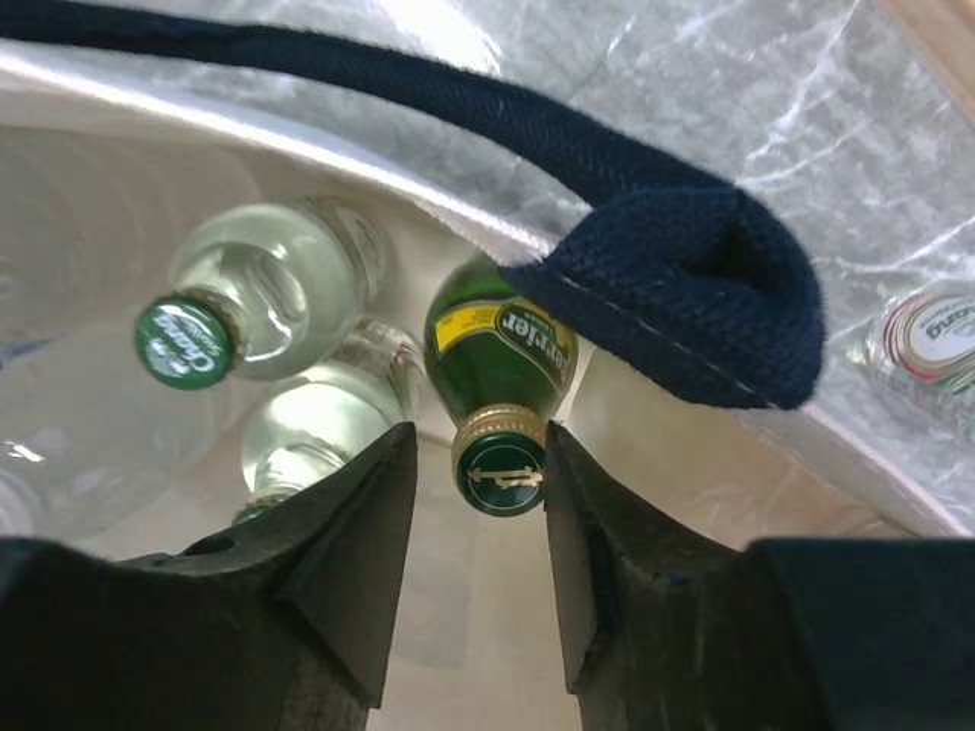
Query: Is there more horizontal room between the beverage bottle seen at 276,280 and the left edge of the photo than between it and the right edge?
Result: no
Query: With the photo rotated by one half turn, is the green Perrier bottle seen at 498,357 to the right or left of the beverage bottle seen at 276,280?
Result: left
